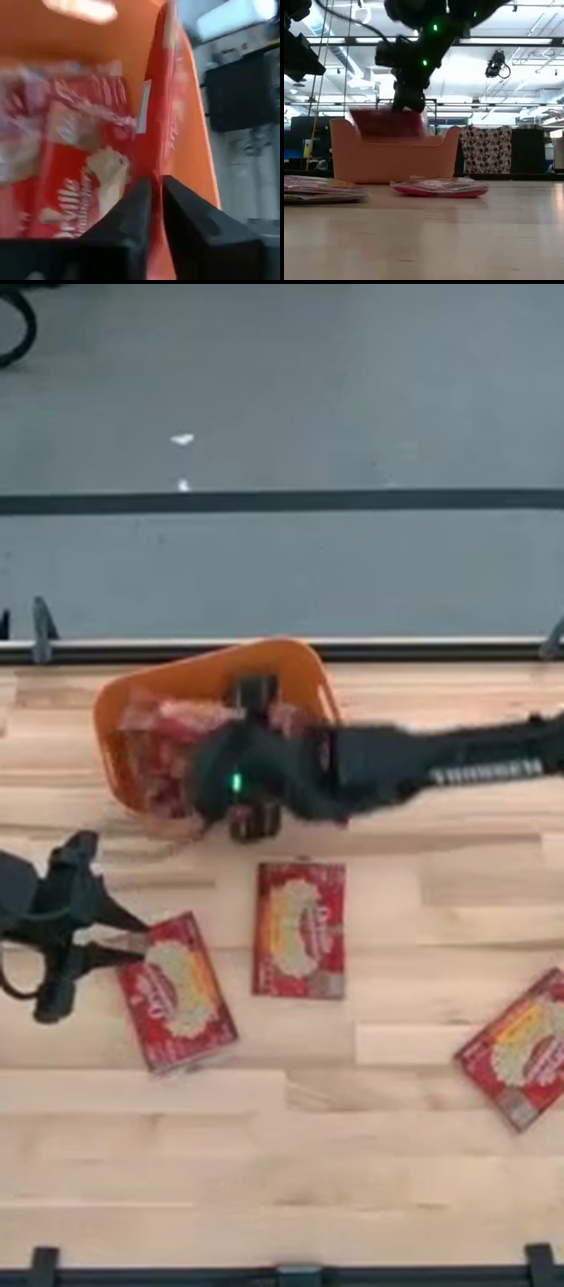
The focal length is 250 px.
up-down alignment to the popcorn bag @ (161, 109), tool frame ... 3.1 cm up
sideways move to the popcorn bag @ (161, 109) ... 0.1 cm to the right
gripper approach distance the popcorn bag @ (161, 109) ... 0.9 cm
